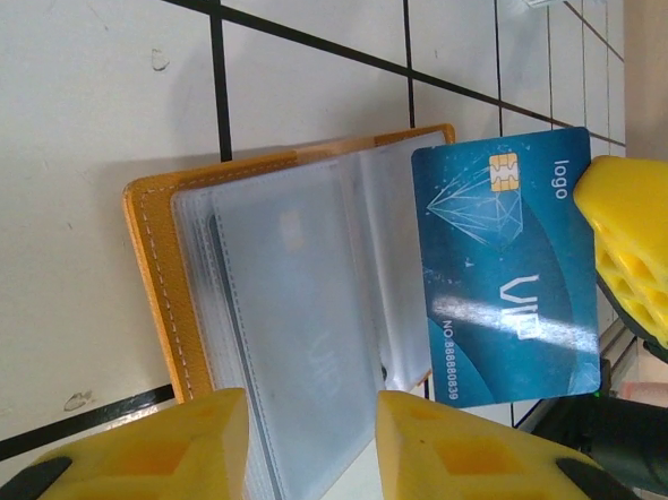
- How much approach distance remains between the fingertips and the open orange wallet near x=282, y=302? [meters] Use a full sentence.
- Looking down the gripper's axis, the fingertips are behind the open orange wallet near x=282, y=302 by 0.036 m.
